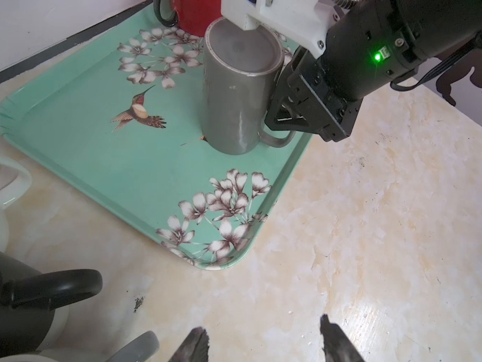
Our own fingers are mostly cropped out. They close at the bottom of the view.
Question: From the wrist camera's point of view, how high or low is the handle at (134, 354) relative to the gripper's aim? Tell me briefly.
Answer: It's 5.5 cm down.

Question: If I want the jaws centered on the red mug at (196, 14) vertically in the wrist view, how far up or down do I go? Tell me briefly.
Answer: Target offset 16.5 cm up.

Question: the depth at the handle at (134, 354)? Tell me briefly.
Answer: Close to 14.7 cm.

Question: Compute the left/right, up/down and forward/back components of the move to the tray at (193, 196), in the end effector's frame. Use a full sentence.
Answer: Shift 7.8 cm to the left, 2.9 cm down and 19.5 cm forward.

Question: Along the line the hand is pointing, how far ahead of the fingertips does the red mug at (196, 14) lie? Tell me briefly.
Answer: The red mug at (196, 14): 37.4 cm.

